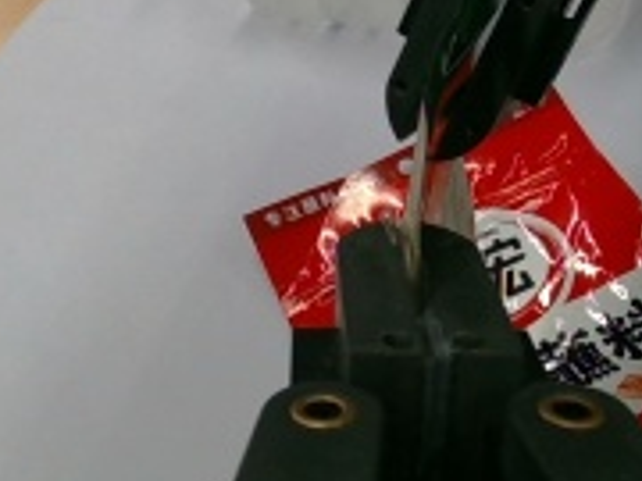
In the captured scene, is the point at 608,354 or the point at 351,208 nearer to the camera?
the point at 608,354

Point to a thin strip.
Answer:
(422, 194)

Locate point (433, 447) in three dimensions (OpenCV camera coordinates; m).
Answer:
(0.012, 0.022, 0.083)

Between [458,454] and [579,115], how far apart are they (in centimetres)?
32.4

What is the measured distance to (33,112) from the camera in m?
0.457

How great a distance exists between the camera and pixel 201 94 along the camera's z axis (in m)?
0.438

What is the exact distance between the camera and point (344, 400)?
75 millimetres

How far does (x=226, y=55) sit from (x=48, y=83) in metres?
0.112

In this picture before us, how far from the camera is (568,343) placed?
0.301 meters

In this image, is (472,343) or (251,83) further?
(251,83)

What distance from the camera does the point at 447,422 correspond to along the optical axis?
3.24 inches

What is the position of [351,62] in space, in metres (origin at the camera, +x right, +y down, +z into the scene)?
(0.017, -0.099, 0.431)

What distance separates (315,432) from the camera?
70mm

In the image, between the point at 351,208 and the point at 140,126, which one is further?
the point at 140,126

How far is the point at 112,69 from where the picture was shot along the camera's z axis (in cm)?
46.8

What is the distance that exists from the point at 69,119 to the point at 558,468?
42.5cm

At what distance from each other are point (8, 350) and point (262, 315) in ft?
0.394

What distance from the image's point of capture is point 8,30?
546 millimetres
